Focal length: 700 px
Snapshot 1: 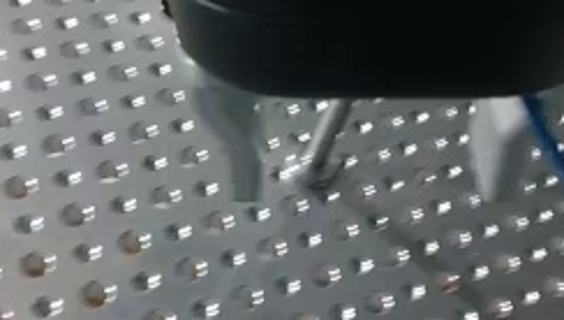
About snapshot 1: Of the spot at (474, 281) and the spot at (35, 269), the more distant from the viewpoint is the spot at (474, 281).
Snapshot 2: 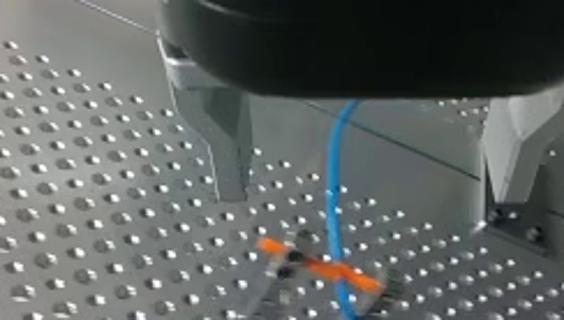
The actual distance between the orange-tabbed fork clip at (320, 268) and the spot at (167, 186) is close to 3.8 inches.
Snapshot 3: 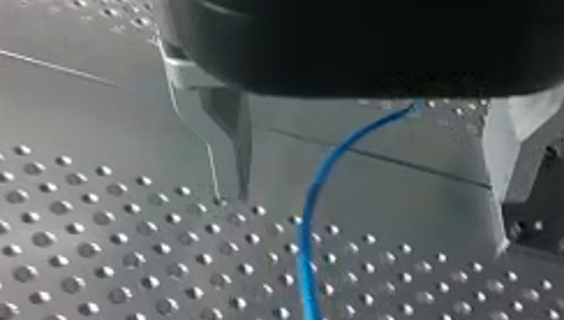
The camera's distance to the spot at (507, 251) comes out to 15.1 inches.
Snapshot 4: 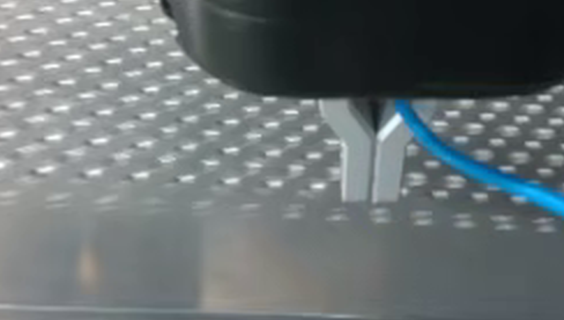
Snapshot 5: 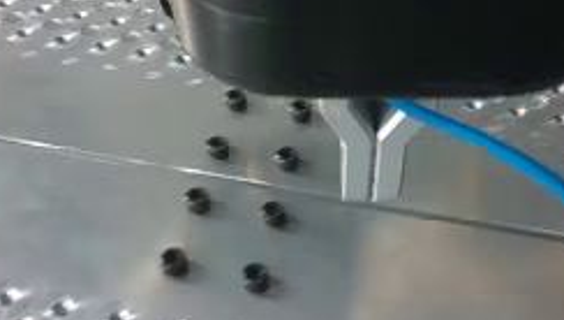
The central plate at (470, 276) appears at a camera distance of 10.2 inches.
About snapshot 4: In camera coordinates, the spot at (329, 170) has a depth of 13.2 inches.
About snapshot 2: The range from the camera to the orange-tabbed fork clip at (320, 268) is 15.4 inches.
